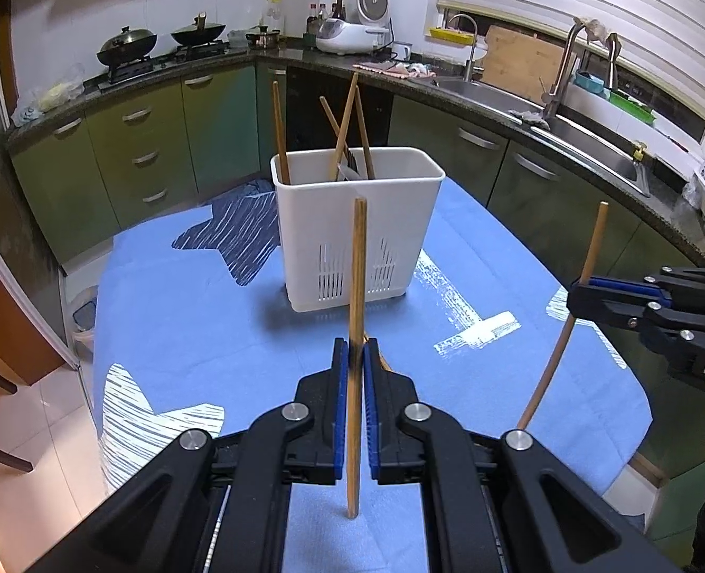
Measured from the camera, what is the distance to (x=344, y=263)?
11.98 inches

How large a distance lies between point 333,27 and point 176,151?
94.7cm

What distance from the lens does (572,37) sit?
0.65m

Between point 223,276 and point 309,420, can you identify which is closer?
point 309,420

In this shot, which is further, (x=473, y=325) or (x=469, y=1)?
(x=469, y=1)

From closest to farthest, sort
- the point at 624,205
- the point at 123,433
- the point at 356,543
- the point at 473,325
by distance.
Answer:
the point at 356,543 < the point at 123,433 < the point at 473,325 < the point at 624,205

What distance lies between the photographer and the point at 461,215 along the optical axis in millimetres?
500

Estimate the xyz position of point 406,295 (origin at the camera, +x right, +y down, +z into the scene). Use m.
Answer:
(0.063, 0.011, 0.376)

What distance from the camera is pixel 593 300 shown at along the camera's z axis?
13.2 cm

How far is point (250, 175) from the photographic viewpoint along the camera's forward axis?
1758 millimetres

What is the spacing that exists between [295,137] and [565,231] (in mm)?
1191

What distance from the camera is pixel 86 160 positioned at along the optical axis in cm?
98.4

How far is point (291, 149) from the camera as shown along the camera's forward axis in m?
1.45

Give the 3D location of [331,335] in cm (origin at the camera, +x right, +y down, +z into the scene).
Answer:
(-2.1, 5.0, 33.1)

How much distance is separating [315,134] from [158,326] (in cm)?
117.9

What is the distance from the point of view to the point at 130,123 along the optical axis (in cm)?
104.5

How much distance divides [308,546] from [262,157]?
183.3 centimetres
